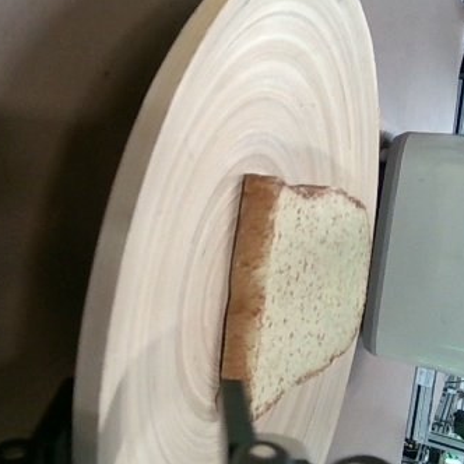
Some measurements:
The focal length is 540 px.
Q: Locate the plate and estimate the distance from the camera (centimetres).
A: (295,94), 26.2 cm
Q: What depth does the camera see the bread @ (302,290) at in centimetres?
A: Around 28.4 cm.
